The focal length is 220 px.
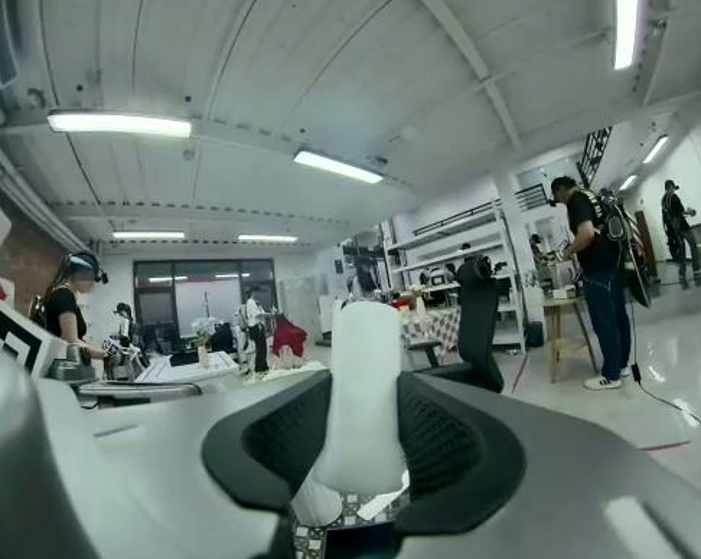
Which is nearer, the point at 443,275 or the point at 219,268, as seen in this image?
the point at 443,275

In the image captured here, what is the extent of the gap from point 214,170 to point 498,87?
3.41m

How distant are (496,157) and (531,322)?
8.110 feet

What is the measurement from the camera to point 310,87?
151.1 centimetres

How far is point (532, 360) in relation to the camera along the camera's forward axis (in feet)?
6.18

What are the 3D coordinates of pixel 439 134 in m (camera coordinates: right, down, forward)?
(1.086, -1.817, 2.273)

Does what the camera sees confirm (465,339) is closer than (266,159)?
Yes

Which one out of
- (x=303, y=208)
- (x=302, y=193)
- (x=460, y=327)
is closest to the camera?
(x=460, y=327)

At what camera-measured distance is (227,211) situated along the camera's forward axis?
11.595 feet

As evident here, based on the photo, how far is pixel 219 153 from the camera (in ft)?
6.94

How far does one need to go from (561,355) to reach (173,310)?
22.127 feet

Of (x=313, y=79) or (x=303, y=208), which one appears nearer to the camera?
(x=313, y=79)

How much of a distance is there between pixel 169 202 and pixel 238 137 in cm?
198.0

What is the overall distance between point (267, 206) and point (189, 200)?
1.30m

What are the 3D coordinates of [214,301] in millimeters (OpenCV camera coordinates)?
(-3089, 520, 4559)

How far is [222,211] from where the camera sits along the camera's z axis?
3.46m

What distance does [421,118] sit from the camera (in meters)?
2.01

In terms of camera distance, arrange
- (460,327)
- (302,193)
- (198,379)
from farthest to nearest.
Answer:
(302,193), (460,327), (198,379)

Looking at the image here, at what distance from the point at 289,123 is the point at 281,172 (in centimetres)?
91.0

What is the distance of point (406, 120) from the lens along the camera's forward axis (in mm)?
2029

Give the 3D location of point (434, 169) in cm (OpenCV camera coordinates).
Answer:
(134.2, -178.2, 311.2)

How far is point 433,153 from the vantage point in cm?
268.3

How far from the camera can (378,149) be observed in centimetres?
252.4
